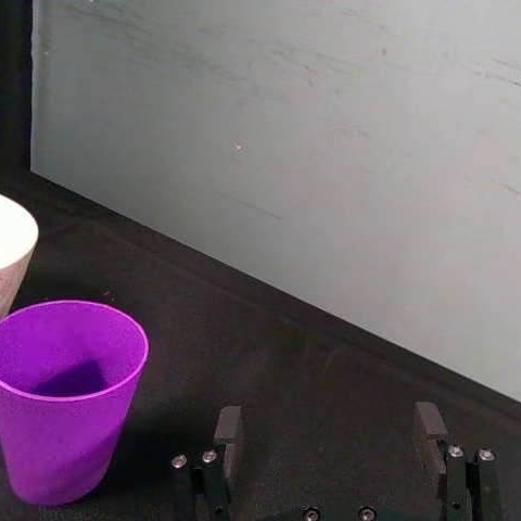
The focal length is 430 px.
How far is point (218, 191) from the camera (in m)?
0.769
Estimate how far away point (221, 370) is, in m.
0.327
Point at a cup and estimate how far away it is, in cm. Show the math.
Position in the image: (62, 360)
Edges: (53, 302), (95, 486)
Apparent span = sqrt((95 - 53)^2 + (486 - 302)^2) = 189 px
True span: about 9.7 cm
Distance from the camera = focal length * true span / apparent span = 430 * 9.7 / 189 = 22.1 cm
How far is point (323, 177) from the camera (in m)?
0.702
